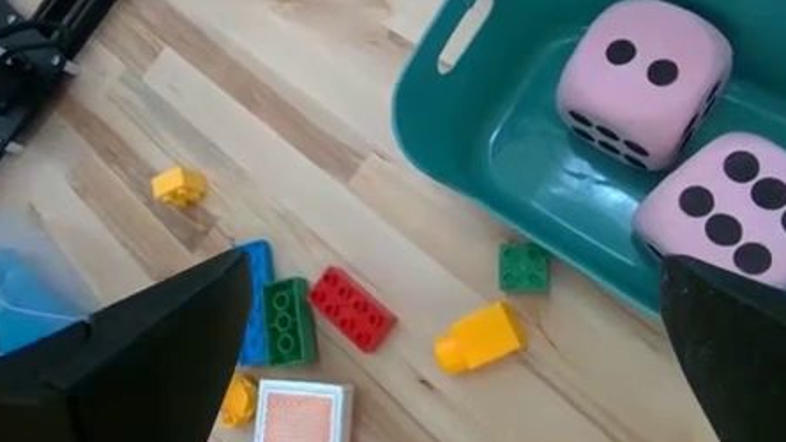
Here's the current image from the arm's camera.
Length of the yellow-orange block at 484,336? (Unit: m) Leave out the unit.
0.059
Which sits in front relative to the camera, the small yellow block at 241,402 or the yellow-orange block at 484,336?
yellow-orange block
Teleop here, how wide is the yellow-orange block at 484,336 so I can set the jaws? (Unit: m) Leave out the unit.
0.032
